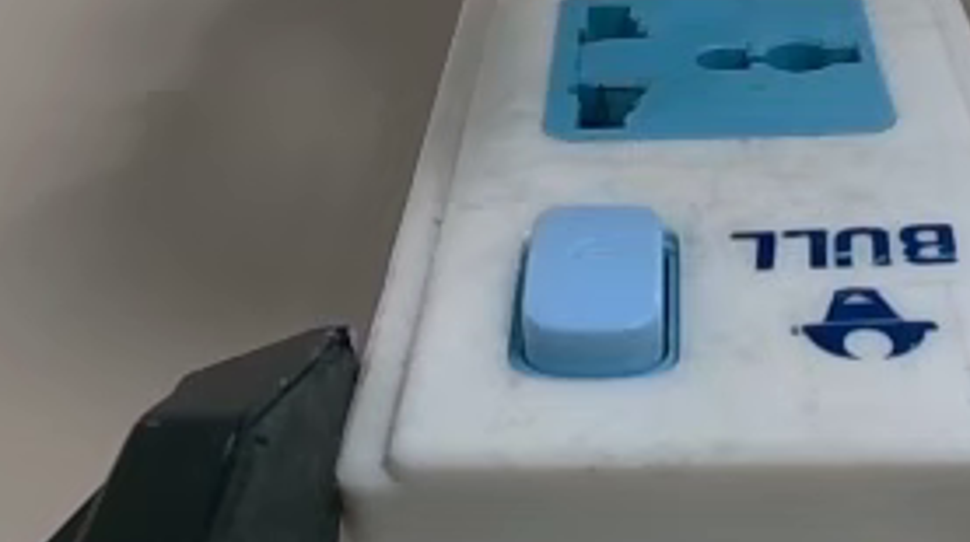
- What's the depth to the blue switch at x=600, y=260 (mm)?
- 104 mm
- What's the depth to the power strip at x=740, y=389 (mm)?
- 98 mm
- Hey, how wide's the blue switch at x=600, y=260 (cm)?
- 1.1 cm
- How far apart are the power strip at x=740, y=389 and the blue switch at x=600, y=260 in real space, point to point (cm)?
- 1.5 cm
